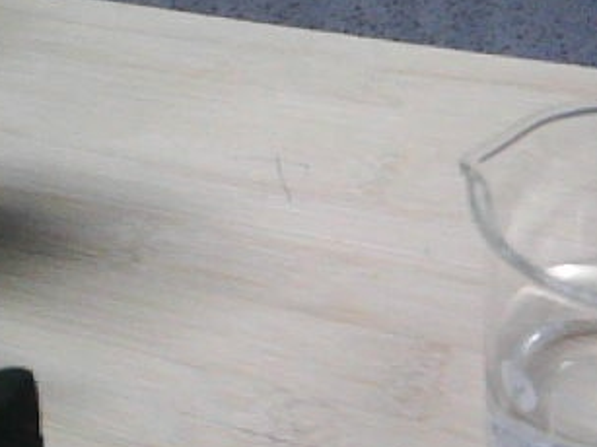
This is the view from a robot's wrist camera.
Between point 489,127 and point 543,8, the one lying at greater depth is point 543,8.
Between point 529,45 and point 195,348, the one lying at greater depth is point 529,45.
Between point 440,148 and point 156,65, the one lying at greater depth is point 156,65.
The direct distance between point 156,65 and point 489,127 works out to 4 inches.
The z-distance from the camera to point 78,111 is 11 inches.
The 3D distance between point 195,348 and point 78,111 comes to 4 inches.
